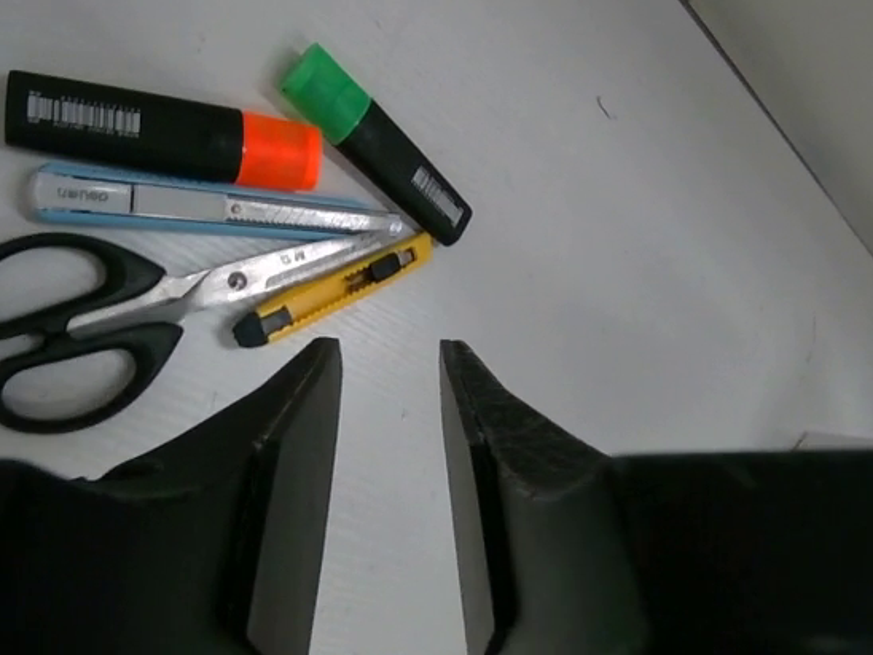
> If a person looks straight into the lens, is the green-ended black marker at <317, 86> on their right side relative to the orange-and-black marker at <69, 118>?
No
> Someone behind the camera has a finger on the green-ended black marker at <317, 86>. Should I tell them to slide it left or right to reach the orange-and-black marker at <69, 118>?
Left
